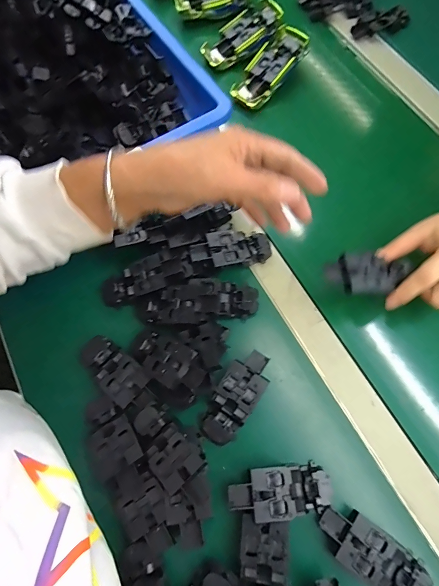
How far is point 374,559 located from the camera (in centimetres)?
29.0

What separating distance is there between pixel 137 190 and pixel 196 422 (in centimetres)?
24.0

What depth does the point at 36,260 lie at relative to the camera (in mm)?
303

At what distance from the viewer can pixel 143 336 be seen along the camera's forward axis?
37.6cm

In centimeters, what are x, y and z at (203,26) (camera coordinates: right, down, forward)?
(-2.8, -46.5, 57.7)

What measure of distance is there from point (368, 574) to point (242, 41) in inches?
27.26

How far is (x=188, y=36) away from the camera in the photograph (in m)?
0.591

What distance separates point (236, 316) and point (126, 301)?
5.22 inches

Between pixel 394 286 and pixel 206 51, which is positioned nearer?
pixel 394 286

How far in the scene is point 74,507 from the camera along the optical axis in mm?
241

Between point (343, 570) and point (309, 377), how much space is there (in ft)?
0.575

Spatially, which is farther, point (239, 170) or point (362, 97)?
point (362, 97)

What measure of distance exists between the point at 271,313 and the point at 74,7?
39.9 centimetres

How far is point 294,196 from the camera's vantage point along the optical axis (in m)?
0.260

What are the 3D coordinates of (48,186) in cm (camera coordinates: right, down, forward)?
(-12.8, -8.0, 24.8)

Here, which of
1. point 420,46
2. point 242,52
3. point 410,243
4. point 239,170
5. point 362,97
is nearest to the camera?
point 239,170

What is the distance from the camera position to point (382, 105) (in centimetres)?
65.7

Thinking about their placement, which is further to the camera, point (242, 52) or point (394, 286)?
point (242, 52)

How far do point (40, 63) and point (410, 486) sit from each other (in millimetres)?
641

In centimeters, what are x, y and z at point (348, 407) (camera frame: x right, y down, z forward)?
(13.9, 12.3, 35.7)

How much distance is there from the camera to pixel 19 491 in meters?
0.219

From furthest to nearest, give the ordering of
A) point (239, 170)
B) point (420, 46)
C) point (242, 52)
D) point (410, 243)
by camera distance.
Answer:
point (420, 46), point (242, 52), point (410, 243), point (239, 170)

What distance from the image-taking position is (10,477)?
219 mm
